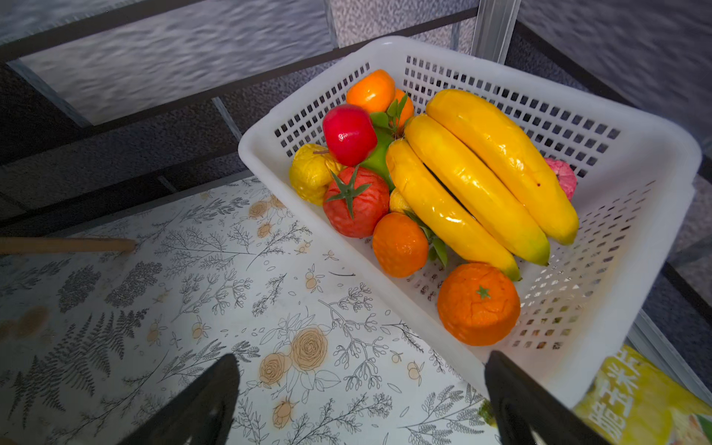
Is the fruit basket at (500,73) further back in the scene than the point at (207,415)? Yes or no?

Yes.

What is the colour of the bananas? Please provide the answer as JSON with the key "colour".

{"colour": "yellow"}

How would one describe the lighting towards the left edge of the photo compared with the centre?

Dimmer than the centre

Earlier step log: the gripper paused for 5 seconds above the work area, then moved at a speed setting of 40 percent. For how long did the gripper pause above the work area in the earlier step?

5 seconds

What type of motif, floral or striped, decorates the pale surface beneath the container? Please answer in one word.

Floral

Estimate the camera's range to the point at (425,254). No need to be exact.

239 millimetres.

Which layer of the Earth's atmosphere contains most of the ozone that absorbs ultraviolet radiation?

The stratosphere contains most of the ozone that absorbs ultraviolet radiation.

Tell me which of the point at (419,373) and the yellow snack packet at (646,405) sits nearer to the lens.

The yellow snack packet at (646,405).

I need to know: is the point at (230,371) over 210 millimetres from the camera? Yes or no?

No.

